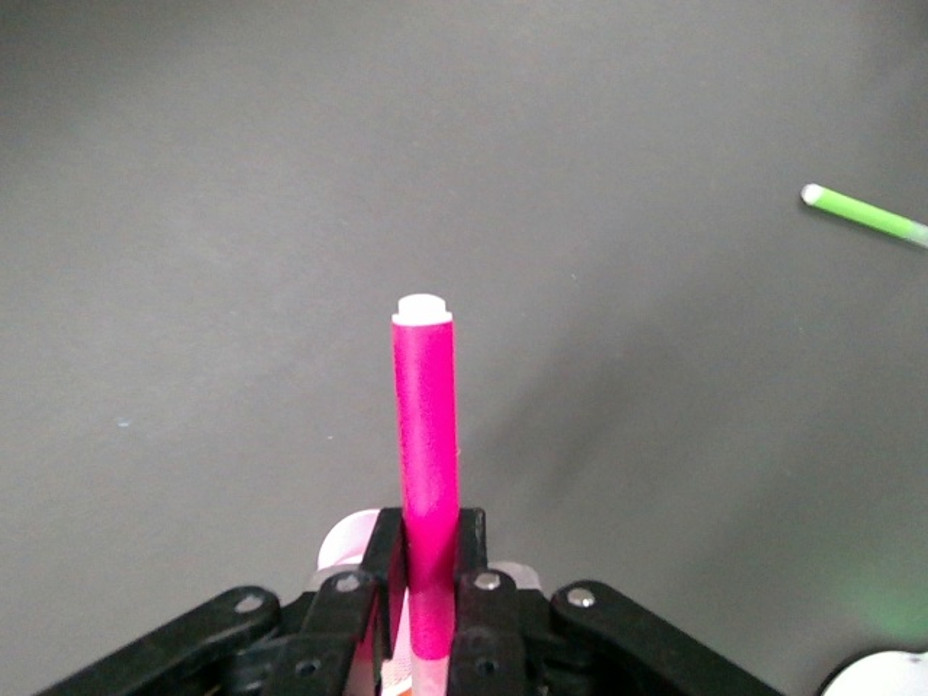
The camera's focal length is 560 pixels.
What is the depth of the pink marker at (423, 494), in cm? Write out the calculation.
Actual size ≈ 1.4 cm
Opposite edges: (402, 496), (459, 493)
Size in the image = √((459 − 402)² + (496 − 493)²) = 57 px
Distance = focal length × actual size ÷ size in the image = 560 × 1.4 ÷ 57 = 13.8 cm
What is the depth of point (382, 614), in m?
0.126
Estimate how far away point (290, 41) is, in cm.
40.1
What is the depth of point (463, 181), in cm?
42.3
